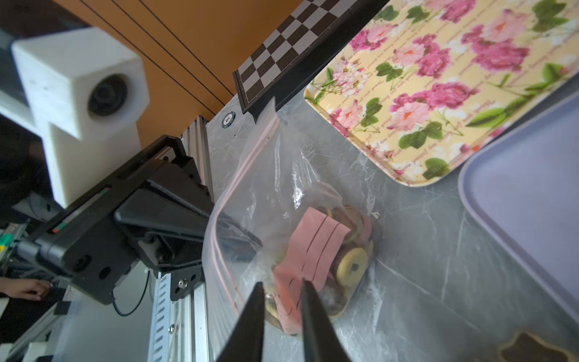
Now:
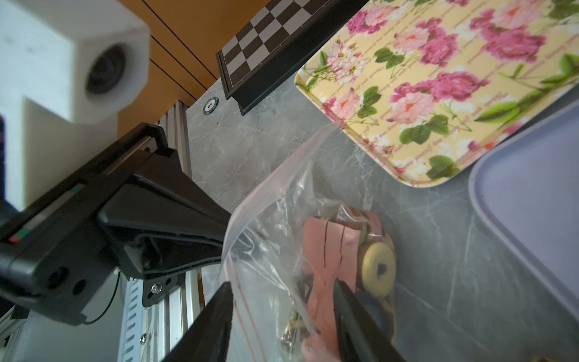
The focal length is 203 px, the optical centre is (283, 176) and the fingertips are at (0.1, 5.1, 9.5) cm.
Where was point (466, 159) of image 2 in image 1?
[456, 160]
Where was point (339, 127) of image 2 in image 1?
[344, 135]
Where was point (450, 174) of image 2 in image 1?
[441, 174]
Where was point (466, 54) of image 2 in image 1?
[458, 66]
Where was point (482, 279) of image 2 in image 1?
[473, 267]
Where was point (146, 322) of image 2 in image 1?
[174, 315]
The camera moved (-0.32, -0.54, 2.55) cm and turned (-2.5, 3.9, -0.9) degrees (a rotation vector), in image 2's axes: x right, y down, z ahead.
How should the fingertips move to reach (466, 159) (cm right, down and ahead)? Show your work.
Match in image 1: (456, 160)
Lens distortion: small
Without the rotation = (456, 160) rotated by (2.5, -3.9, 0.9) degrees = (434, 155)
Shift in x = 434 - 466 = -32 px
Pixels from centre = 434 - 283 = 151 px
Depth = (focal length × move right - pixels from centre × move ahead) / shift = (203 × (-0.32) - 151 × 2.55) / (-32) = (-64.96 - 385.05) / (-32) = -450.01 / (-32) = 14.1 cm
Right of the camera = (x - centre x) × depth / focal length = (466 - 283) × 14.1 / 203 = 12.7 cm
Down from the camera = (y - centre y) × depth / focal length = (159 - 176) × 14.1 / 203 = -1.2 cm
Offset = (right, down, depth) - fingertips = (12.7, -1.2, 14.1) - (0.1, 5.1, 9.5) = (12.6, -6.3, 4.6) cm
Between the fingers? no
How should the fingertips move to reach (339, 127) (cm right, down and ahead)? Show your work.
Match in image 1: (344, 135)
Lens distortion: small
Without the rotation = (344, 135) rotated by (2.5, -3.9, 0.9) degrees = (330, 127)
Shift in x = 330 - 339 = -9 px, too small to triangulate
Estimated depth ≈ 20.6 cm
Right of the camera ≈ 5.7 cm
Down from the camera ≈ -4.7 cm
Offset = (right, down, depth) - fingertips = (5.7, -4.7, 20.6) - (0.1, 5.1, 9.5) = (5.6, -9.8, 11.1) cm
Between the fingers? no
